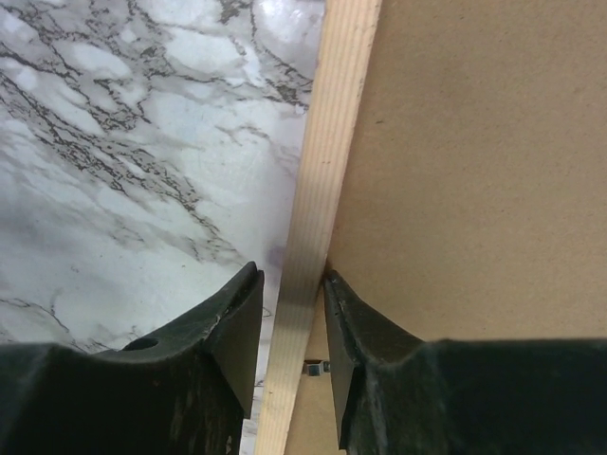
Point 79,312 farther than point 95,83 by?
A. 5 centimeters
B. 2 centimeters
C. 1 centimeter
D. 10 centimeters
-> A.
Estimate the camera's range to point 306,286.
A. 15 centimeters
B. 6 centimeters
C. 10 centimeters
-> A.
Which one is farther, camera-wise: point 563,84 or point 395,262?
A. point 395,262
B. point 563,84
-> A.
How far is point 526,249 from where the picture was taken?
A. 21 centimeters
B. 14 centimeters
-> B.
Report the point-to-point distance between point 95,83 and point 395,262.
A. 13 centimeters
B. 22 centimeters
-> A.
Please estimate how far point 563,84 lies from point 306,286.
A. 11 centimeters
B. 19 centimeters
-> A.
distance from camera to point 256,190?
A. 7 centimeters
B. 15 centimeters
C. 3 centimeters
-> B.
